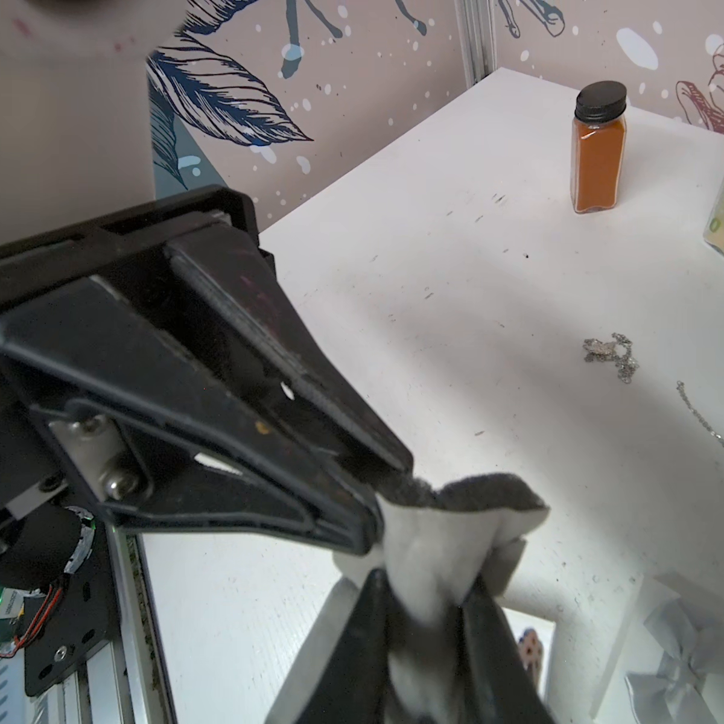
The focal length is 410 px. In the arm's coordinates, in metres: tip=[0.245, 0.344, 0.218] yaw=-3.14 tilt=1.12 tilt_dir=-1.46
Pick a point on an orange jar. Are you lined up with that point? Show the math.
Orange jar: pixel (601, 104)
Where the gripper would land, going straight down: (425, 589)
Gap right in the image ≈ 0.137 m
Gap up in the image ≈ 0.366 m
Image right, in the arm's axes = (cos(yaw), sin(yaw)) = (cos(-3.14), sin(-3.14)) = (-1.000, -0.002)
Image up, in the arm's axes = (-sin(yaw), cos(yaw)) = (0.002, -1.000)
Move = gap right · image right + gap up · image up = 0.137 · (-1.000, -0.002) + 0.366 · (0.002, -1.000) = (-0.136, -0.366) m
Target = tip + move = (0.245, 0.344) + (-0.136, -0.366) = (0.109, -0.022) m
Length of the move = √((-0.136)² + (-0.366)²) = 0.390 m
Lined up (within 0.02 m)? 0.390 ≥ 0.02, so no
